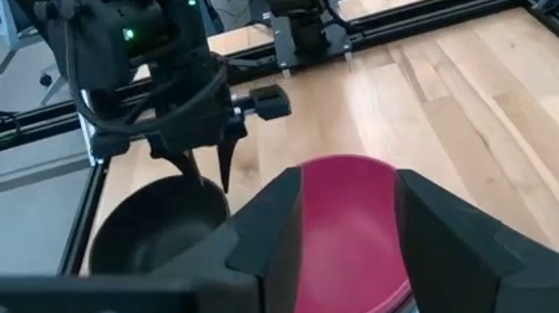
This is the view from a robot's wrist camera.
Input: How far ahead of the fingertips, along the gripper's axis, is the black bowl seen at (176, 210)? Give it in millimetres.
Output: The black bowl seen at (176, 210) is 331 mm ahead.
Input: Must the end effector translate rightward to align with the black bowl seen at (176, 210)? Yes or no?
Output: no
